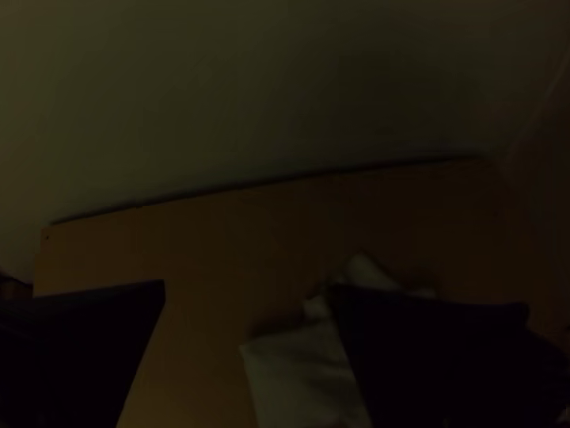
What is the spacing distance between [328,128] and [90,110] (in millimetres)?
390

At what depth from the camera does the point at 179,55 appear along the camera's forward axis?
10.98 inches

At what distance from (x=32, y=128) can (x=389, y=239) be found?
2.076ft

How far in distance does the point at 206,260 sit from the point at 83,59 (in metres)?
0.355

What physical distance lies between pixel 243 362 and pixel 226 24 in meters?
0.450

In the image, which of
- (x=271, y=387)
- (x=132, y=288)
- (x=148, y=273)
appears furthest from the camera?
(x=148, y=273)

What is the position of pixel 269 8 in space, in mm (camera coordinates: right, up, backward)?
(-8, 246, -260)

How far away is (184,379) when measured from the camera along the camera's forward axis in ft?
1.061

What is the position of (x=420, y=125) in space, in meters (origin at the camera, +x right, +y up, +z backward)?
(0.305, 0.192, -0.530)

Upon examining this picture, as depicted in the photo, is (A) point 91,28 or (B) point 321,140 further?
(B) point 321,140

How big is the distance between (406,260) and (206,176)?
0.403 m

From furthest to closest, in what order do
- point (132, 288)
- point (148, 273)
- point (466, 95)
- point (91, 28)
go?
point (466, 95) → point (148, 273) → point (91, 28) → point (132, 288)

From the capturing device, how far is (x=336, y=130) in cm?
48.2

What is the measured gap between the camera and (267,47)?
0.308 metres

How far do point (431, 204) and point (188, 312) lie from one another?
529 millimetres

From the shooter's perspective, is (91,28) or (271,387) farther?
(271,387)

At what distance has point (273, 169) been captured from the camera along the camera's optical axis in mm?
531

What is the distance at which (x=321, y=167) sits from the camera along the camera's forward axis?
0.567 metres

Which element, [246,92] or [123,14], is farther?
[246,92]

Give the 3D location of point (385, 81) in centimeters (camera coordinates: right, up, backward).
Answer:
(17.5, 22.1, -40.2)

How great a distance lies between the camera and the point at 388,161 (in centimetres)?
61.8

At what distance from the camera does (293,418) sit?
308 mm

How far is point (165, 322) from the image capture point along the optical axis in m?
0.365
